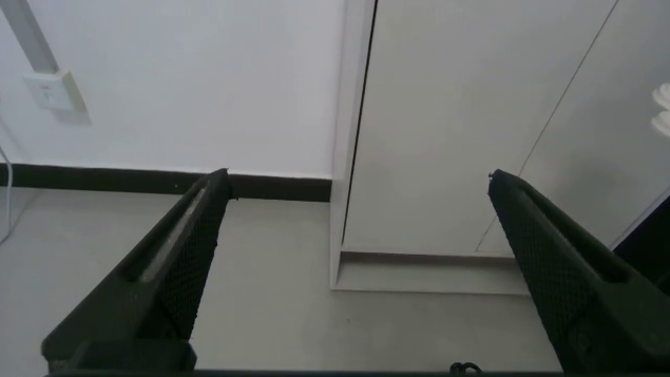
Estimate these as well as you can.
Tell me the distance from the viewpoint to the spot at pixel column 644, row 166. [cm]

51.2 cm, roughly.

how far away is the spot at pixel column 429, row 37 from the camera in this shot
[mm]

384 mm from the camera.

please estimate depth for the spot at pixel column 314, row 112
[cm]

Its depth is about 74.4 cm.

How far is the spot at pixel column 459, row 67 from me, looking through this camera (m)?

I'd estimate 0.408 m.

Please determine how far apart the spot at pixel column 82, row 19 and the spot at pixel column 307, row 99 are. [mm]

They're about 427 mm apart.

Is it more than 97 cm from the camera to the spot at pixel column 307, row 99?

Nope

